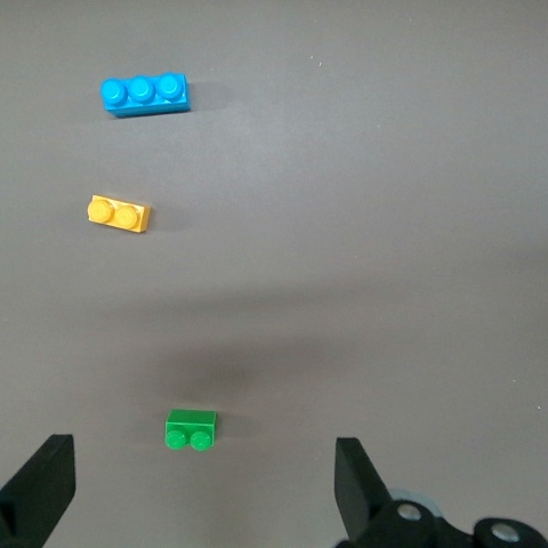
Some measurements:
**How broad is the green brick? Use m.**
0.045

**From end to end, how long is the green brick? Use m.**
0.064

